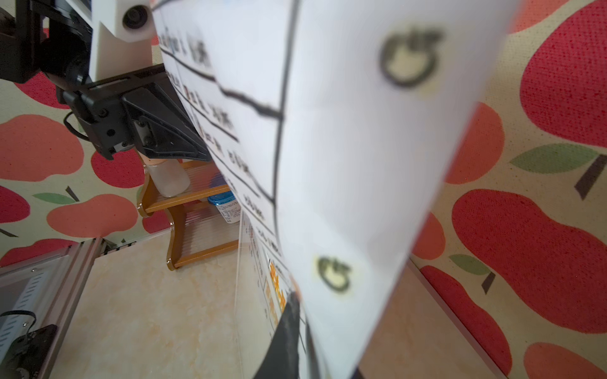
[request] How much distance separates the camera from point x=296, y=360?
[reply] 64 millimeters
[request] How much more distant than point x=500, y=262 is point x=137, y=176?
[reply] 236 millimeters
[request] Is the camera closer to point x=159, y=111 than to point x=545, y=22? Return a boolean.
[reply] true
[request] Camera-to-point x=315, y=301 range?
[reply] 76 millimeters
